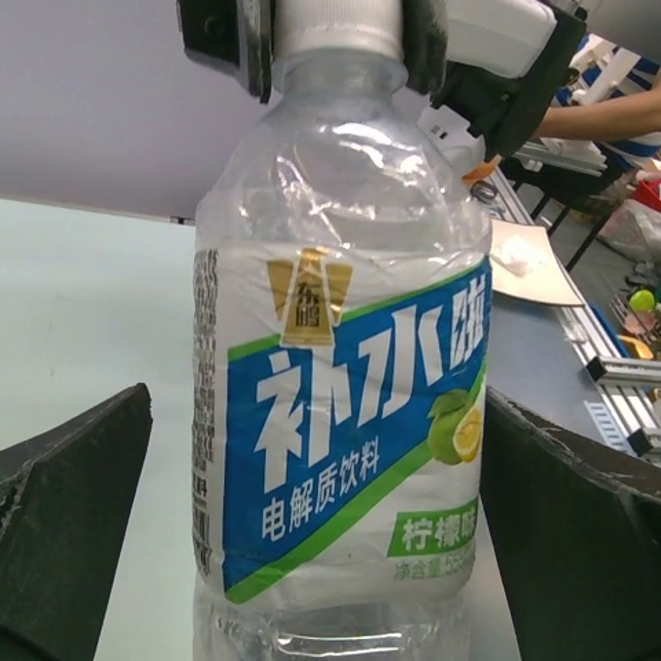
Looking at the image, how far left or right of the fingertips is the blue-label bottle seen at (335, 413)? Measure in centimeters.
right by 0.6

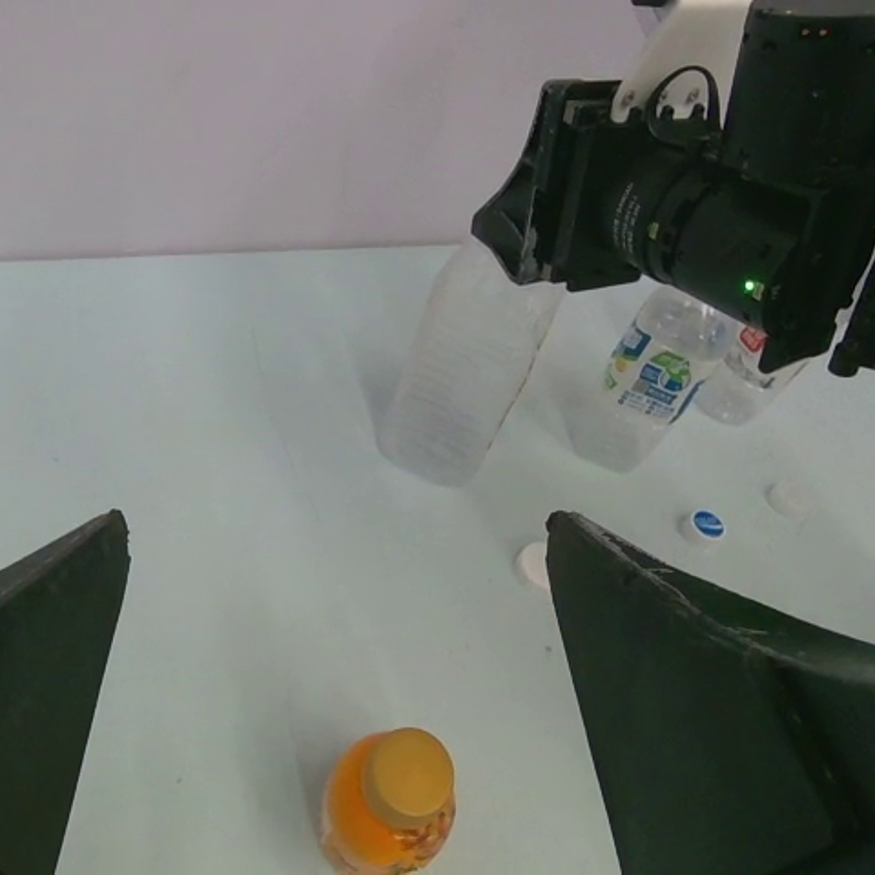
Looking at the image, how far left or right of the fingertips is the small orange bottle seen at (389, 802)? Measure in centimeters.
right by 2.1

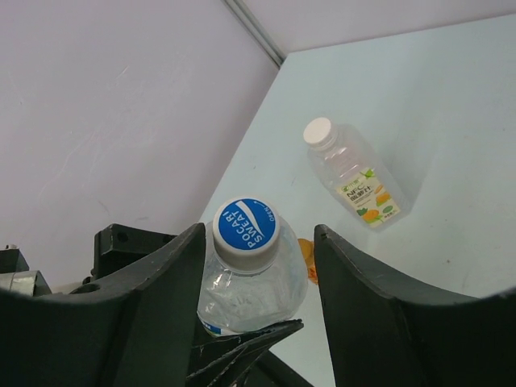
Looking at the image, how far left or right of the fingertips is the small slim bottle seen at (355, 182)? Measure in centimeters.
right by 12.3

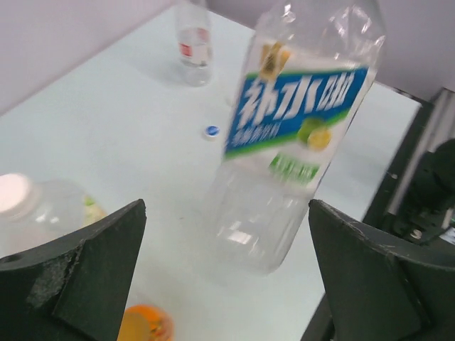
Looking at the image, how far left or right of the fingertips is the blue cap seen at (211, 131)? Measure in centimeters.
left by 3.3

